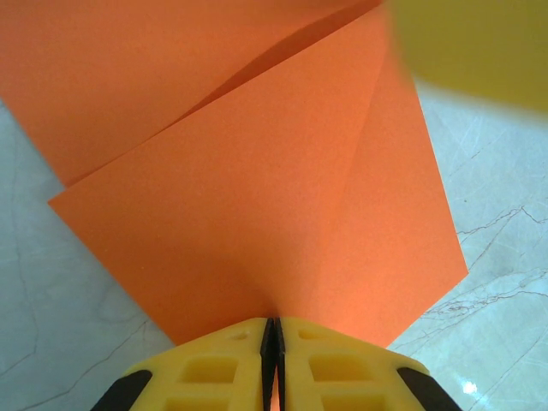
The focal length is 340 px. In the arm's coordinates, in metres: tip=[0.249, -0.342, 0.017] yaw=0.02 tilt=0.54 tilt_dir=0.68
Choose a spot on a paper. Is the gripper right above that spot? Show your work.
Paper: at (257, 197)
Spot straight below the gripper: (271, 333)
Offset right in the image ≈ -0.004 m
Offset up in the image ≈ 0.038 m
Image right, in the arm's axes = (cos(yaw), sin(yaw)) = (cos(0.02), sin(0.02)) = (1.000, 0.020)
Image up, in the arm's axes = (-sin(yaw), cos(yaw)) = (-0.020, 1.000)
Move = offset right * image right + offset up * image up = -0.004 * (1.000, 0.020) + 0.038 * (-0.020, 1.000) = (-0.005, 0.038) m
New position = tip + move = (0.249, -0.342) + (-0.005, 0.038) = (0.244, -0.304) m
Distance to move = sqrt((-0.005)^2 + 0.038^2) = 0.038 m
Lined up (within 0.02 m)? 0.038 >= 0.02, so no
